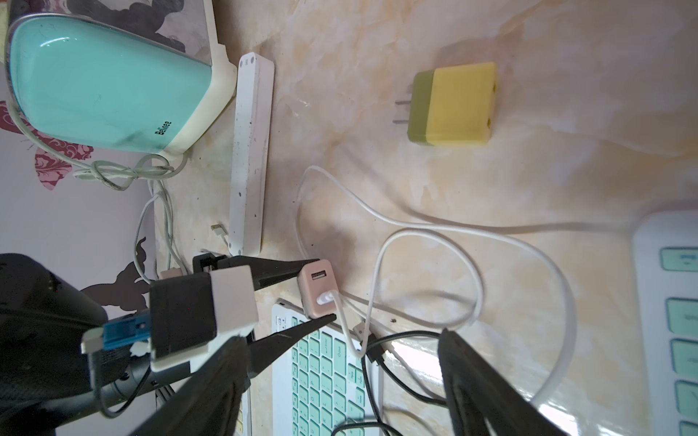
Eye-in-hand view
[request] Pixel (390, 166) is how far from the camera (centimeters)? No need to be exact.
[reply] 20 centimeters
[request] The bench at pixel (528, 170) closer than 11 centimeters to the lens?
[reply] no
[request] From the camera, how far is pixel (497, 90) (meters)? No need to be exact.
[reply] 0.15 meters
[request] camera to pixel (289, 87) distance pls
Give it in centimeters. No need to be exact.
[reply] 28 centimeters
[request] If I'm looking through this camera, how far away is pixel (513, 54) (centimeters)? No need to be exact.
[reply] 15 centimeters
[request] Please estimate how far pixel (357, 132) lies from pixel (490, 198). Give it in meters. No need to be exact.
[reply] 0.12 meters
